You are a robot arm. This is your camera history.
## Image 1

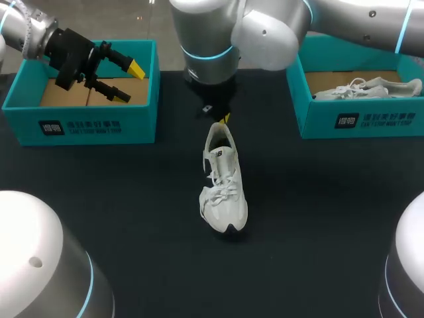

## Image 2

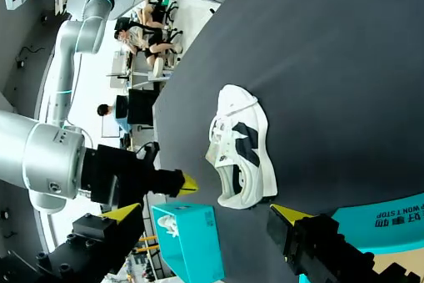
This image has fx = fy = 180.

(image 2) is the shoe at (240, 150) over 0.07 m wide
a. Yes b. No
a
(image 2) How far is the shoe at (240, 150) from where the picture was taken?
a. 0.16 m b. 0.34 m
b
